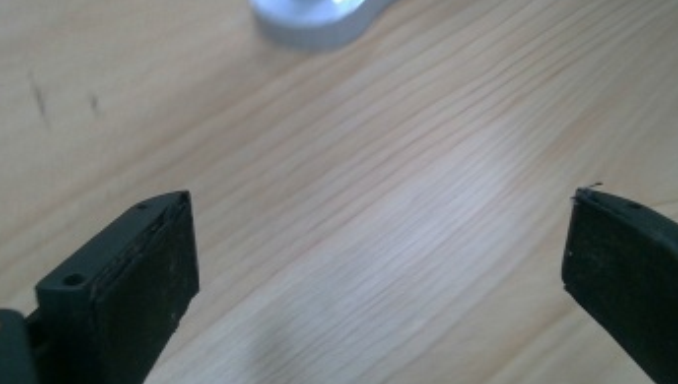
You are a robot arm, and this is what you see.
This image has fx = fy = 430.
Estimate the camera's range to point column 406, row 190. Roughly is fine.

16 cm

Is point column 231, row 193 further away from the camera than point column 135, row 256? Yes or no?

Yes

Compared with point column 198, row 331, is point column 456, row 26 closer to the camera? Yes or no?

No

